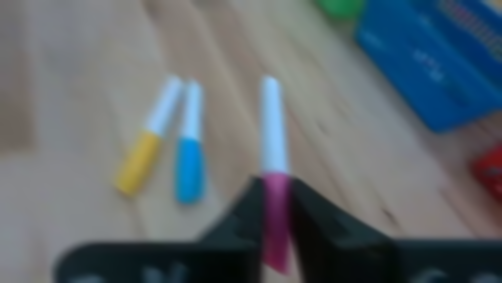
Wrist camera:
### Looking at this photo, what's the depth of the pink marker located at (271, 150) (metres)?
Looks like 0.112 m.

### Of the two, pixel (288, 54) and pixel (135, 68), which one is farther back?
I think pixel (288, 54).

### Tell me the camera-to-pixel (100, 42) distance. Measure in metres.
Around 0.194 m.

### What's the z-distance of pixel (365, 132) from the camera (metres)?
Estimated at 0.204 m.

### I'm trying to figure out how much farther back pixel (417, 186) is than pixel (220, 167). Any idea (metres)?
Pixel (417, 186) is 0.025 m farther back.

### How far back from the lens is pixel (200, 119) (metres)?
About 0.171 m from the camera.

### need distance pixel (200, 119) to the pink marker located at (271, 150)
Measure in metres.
Looks like 0.075 m.

